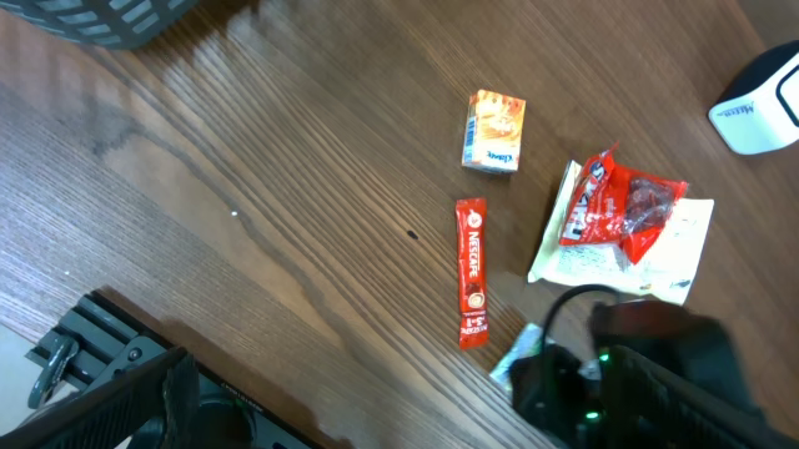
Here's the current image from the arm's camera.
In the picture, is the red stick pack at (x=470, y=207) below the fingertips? No.
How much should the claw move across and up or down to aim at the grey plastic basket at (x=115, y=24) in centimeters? Left by 19.0cm, up by 7.5cm.
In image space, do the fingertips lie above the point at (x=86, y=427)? Yes.
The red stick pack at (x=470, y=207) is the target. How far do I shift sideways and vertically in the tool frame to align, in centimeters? Right by 7.1cm, down by 9.3cm.
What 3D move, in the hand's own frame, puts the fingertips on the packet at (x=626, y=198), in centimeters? Right by 22.2cm, down by 7.9cm, forward by 29.7cm.
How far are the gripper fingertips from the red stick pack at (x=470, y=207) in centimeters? Around 33.0cm.
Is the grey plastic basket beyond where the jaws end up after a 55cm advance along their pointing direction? No.
